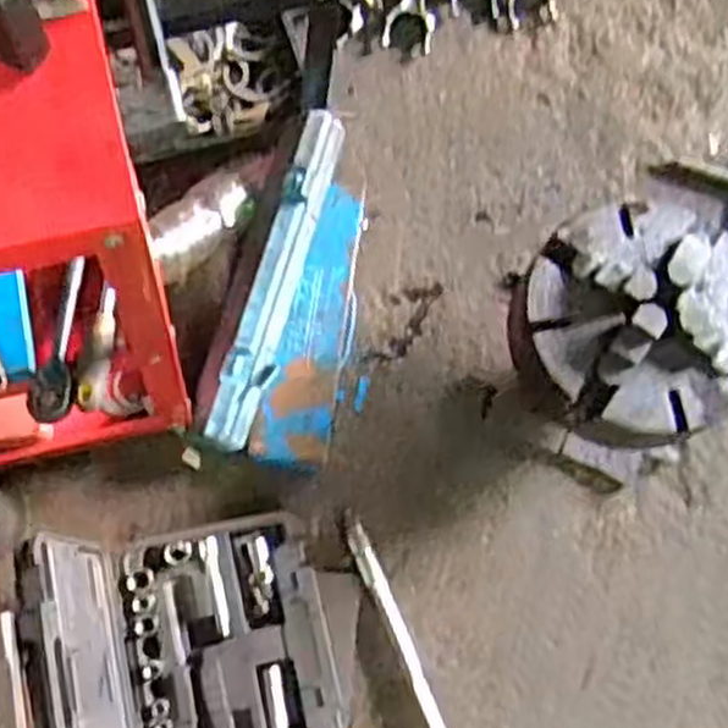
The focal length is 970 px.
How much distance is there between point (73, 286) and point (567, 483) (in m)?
0.757

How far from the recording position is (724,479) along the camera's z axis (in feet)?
4.705

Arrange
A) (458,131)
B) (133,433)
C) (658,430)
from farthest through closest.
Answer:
(458,131)
(133,433)
(658,430)

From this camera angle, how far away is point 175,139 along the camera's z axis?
139.6cm

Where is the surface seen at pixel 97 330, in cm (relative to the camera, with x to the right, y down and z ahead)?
(-26.9, -3.4, 96.1)

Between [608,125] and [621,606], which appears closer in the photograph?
[621,606]

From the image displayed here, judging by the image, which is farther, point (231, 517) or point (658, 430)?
point (231, 517)

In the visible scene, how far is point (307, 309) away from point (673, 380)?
1.604ft

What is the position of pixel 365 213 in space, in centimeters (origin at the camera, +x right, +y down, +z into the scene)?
(0.1, -22.9, 148.4)

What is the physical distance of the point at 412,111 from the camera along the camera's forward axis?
155.1 centimetres

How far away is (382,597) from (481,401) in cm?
31.6

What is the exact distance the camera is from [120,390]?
129.5 centimetres

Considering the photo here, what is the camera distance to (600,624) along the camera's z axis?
136.4cm

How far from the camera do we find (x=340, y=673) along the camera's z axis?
4.141 feet

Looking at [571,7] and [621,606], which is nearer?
[621,606]

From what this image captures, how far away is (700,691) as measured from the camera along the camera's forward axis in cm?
135.3

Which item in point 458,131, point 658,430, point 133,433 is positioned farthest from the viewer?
point 458,131

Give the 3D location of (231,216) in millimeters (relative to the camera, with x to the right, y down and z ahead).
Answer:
(-188, -208, 1363)

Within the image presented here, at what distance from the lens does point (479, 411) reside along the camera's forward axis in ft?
4.631

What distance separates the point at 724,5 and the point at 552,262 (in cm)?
71.5

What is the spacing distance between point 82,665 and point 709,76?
1.305 metres

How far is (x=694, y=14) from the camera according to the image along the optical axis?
1659 millimetres

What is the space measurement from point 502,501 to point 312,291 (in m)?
0.397
